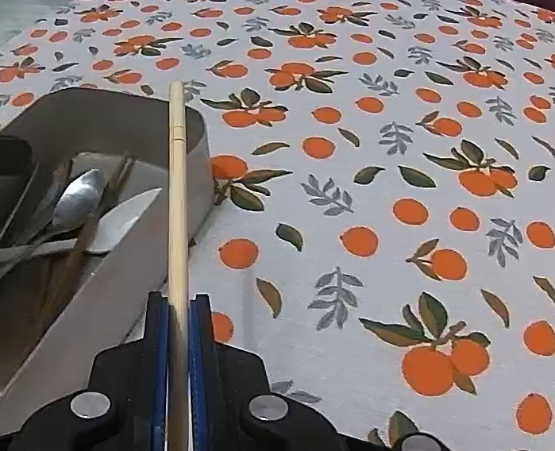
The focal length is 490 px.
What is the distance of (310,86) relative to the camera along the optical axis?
375 mm

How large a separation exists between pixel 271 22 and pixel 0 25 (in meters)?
0.347

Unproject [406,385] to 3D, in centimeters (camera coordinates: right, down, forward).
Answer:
(6.1, 7.2, 21.0)

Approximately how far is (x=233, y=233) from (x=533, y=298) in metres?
0.172

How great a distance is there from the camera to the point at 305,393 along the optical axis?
208mm

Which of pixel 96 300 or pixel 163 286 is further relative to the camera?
pixel 163 286

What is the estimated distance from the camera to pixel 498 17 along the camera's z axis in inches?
19.29

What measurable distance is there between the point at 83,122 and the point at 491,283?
0.878ft

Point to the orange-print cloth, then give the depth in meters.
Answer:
[419, 131], 0.336 meters

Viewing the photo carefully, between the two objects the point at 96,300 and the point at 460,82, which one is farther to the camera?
the point at 460,82

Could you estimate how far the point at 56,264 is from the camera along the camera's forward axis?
24.9cm

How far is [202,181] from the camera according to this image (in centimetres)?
25.4

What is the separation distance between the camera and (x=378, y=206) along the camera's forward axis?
0.286 meters

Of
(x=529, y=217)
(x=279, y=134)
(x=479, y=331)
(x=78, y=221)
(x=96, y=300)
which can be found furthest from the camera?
(x=279, y=134)

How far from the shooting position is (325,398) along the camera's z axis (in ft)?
0.677

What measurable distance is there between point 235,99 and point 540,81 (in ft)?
0.931

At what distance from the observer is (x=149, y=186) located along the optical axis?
0.292 metres

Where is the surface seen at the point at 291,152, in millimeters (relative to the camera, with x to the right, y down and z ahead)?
(10, -47, 320)
